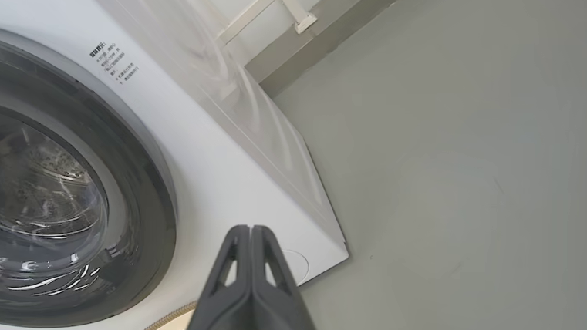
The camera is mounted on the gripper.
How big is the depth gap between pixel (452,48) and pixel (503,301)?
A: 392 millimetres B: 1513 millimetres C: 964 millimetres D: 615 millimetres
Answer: A
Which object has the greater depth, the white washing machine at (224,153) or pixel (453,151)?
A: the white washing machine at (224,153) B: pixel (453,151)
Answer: B
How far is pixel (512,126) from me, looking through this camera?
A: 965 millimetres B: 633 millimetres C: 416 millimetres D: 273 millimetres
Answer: B
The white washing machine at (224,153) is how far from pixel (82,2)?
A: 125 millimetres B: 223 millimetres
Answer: B
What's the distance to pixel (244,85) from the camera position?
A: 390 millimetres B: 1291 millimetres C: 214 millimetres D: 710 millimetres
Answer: D
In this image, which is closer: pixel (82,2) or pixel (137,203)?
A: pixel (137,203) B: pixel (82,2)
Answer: B
